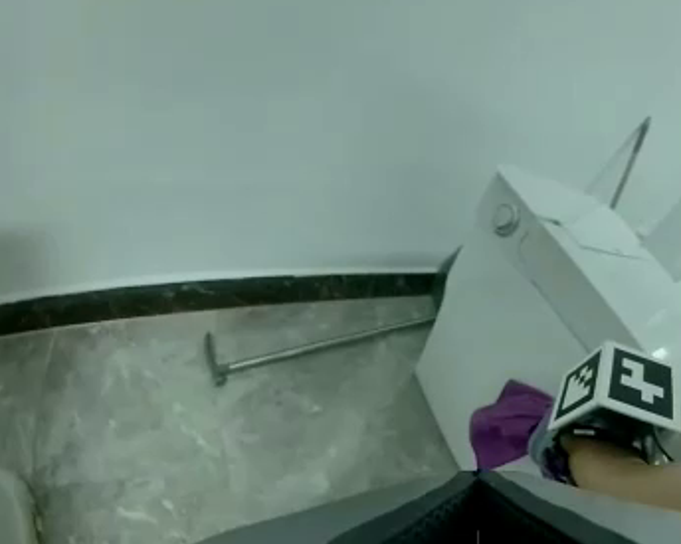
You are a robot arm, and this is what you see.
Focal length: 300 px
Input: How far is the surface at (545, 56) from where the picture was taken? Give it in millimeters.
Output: 475 mm
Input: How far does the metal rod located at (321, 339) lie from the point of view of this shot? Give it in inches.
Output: 29.6 in
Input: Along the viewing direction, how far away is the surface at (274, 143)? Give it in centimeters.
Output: 56.1 cm
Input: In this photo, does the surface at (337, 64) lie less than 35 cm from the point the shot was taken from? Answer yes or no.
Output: no
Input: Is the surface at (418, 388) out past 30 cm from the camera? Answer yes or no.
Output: yes
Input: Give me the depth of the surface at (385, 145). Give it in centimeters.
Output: 60.0 cm
